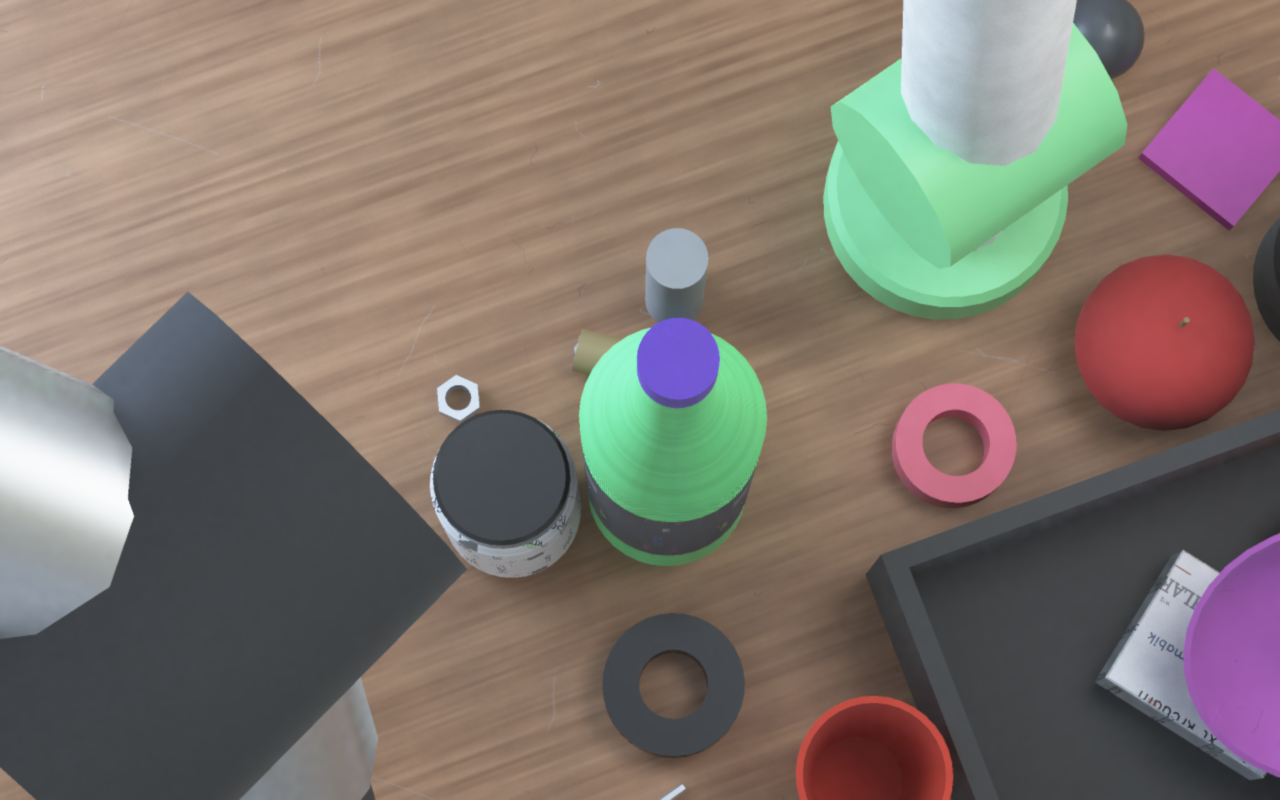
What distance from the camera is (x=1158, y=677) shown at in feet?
3.72

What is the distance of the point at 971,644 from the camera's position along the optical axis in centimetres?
116.6

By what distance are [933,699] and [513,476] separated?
0.21 m

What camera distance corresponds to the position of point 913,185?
1038mm

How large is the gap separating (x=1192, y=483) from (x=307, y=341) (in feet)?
1.41

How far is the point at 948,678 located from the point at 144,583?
59.5 centimetres

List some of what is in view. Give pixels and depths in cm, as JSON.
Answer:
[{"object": "bottle", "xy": [670, 441], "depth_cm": 95.1}]

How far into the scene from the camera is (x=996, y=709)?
116.0 centimetres

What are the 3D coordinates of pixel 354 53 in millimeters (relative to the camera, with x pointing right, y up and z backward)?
(-141, 172, -1223)

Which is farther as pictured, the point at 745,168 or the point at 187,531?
the point at 745,168

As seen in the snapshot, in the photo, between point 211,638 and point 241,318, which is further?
point 241,318

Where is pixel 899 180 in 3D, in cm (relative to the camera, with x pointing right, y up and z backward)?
(11.1, 9.4, -105.3)

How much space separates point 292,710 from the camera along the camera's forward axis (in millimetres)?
582

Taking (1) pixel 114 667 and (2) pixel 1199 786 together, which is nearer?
(1) pixel 114 667

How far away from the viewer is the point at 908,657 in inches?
44.50

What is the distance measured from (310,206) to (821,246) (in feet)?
0.82

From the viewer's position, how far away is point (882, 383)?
1.19 meters

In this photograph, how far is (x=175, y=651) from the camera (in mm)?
558
